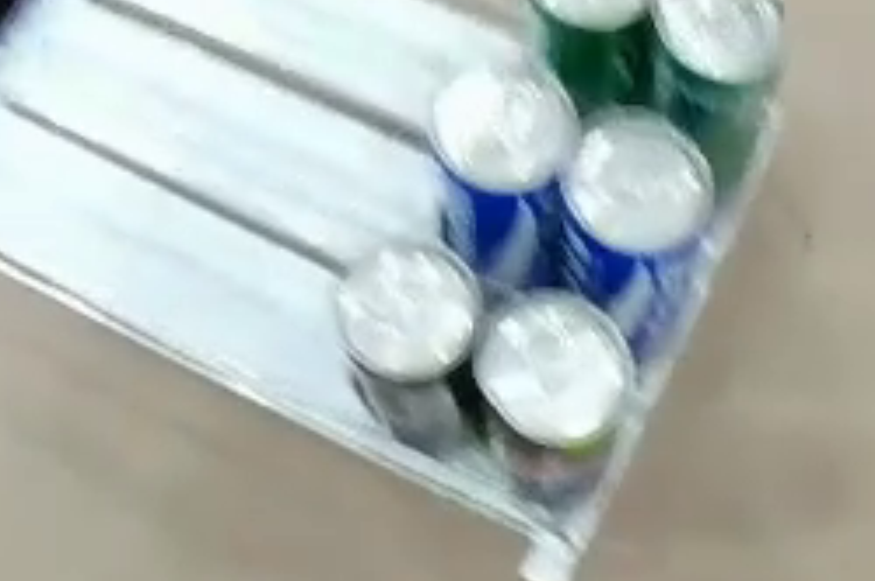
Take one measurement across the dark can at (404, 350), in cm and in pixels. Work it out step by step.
Physical size ≈ 4.3 cm
Edge pixels: (348, 350), (470, 350)
Size in pixels = 470 − 348 = 122 px
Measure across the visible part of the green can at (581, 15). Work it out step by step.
Physical size ≈ 4.1 cm
Edge pixels: (537, 15), (645, 15)
Size in pixels = 645 − 537 = 108 px
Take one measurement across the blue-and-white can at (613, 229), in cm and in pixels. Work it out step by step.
Physical size ≈ 4.8 cm
Edge pixels: (564, 218), (697, 250)
Size in pixels = √((697 − 564)² + (250 − 218)²) = 137 px
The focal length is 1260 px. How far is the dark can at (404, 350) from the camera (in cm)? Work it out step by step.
Distance = focal length × physical size / size in pixels = 1260 × 4.3 / 122 = 44.4 cm
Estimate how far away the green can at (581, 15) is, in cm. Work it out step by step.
Distance = focal length × physical size / size in pixels = 1260 × 4.1 / 108 = 47.8 cm
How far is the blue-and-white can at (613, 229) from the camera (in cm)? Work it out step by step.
Distance = focal length × physical size / size in pixels = 1260 × 4.8 / 137 = 44.1 cm
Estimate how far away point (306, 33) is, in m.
0.603
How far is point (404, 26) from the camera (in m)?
0.608
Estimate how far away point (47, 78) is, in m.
0.588
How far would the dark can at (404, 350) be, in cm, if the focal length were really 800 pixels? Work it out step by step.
Distance = focal length × physical size / size in pixels = 800 × 4.3 / 122 = 28.2 cm
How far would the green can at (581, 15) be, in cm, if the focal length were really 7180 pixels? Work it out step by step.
Distance = focal length × physical size / size in pixels = 7180 × 4.1 / 108 = 272.6 cm
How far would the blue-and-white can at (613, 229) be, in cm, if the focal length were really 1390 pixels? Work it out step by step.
Distance = focal length × physical size / size in pixels = 1390 × 4.8 / 137 = 48.7 cm
